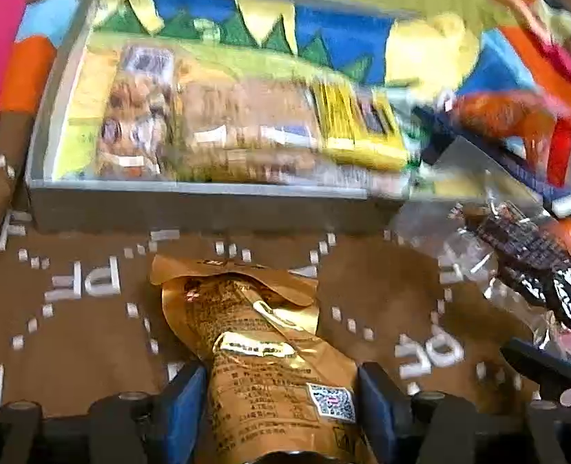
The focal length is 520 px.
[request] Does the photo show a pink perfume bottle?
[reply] No
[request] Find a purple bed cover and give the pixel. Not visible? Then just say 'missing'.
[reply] missing
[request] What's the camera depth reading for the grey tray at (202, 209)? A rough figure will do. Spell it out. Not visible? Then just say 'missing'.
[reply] Twenty-five centimetres
